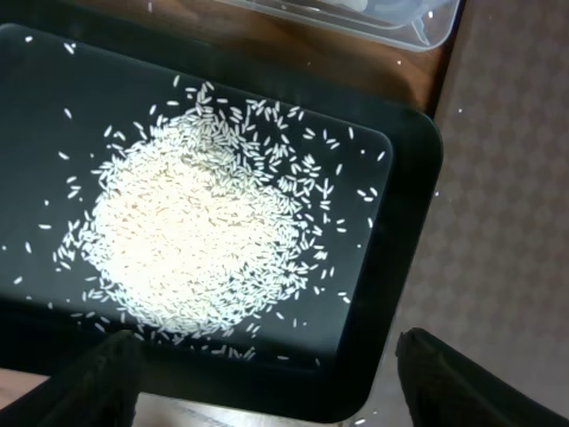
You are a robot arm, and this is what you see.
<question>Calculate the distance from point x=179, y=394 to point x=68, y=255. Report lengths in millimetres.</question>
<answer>about 105mm</answer>
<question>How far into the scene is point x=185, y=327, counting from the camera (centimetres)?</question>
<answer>about 24.3cm</answer>
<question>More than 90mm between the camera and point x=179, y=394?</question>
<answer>yes</answer>
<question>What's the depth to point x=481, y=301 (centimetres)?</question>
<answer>about 27.6cm</answer>
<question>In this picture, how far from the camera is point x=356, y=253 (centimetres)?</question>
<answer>about 25.6cm</answer>
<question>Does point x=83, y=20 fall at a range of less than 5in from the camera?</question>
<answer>no</answer>
